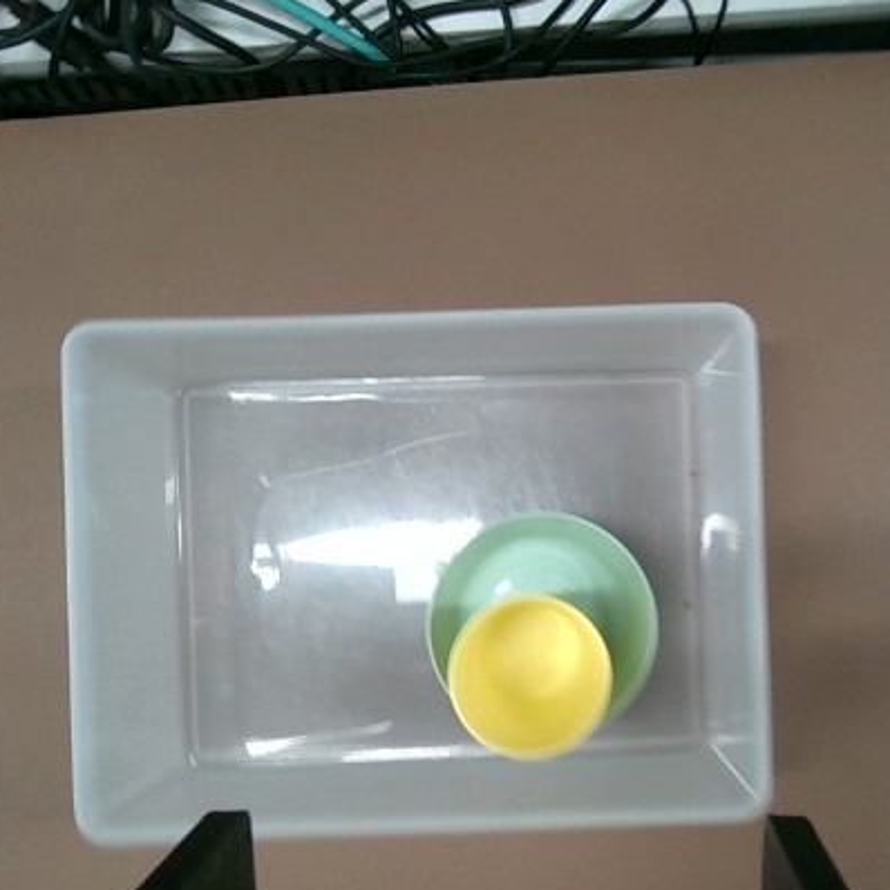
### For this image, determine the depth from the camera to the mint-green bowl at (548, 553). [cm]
49.6

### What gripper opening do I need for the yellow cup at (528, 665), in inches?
3.0

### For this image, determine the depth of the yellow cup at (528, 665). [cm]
42.5

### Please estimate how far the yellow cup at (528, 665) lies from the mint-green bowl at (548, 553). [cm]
8.9

